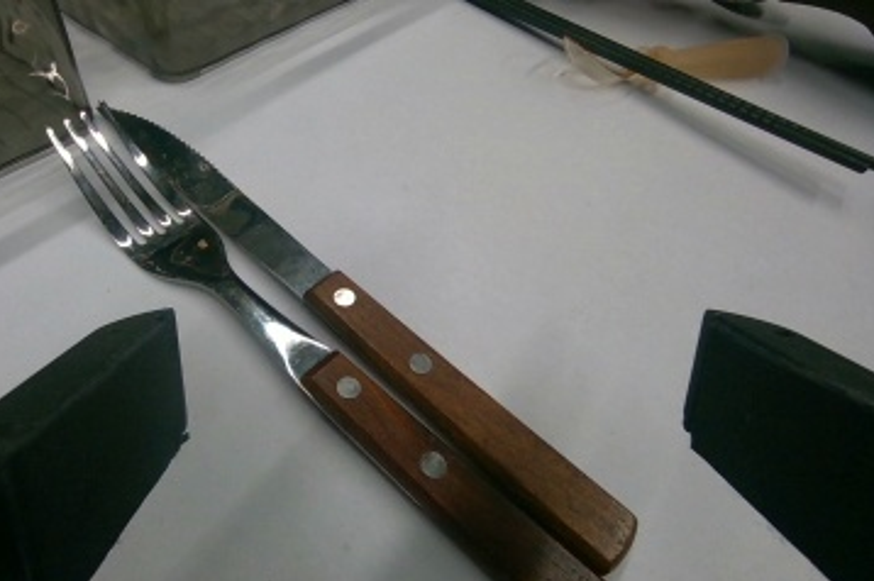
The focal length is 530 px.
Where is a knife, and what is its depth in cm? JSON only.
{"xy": [555, 494], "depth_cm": 11.8}
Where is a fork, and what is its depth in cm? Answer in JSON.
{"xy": [167, 240], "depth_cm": 15.4}
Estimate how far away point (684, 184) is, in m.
0.210
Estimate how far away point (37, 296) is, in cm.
14.1
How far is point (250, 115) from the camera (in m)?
0.197
